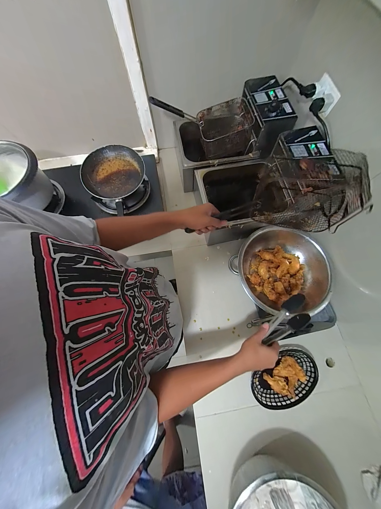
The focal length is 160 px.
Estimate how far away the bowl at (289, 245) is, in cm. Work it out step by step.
Endpoints: (231, 271), (331, 271)
True size ≈ 38.3 cm
Size in the image = 331 − 231 = 100 px
Distance = focal length × true size / size in the image = 160 × 38.3 / 100 = 61.3 cm
